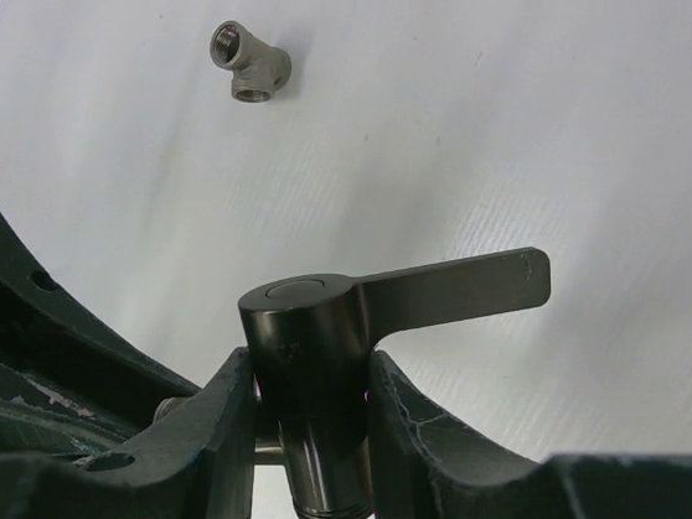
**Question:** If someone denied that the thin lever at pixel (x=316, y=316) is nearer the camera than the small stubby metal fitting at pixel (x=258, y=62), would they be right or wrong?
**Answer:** Wrong.

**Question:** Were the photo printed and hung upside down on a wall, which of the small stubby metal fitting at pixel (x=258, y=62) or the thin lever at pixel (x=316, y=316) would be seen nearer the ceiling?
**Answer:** The thin lever.

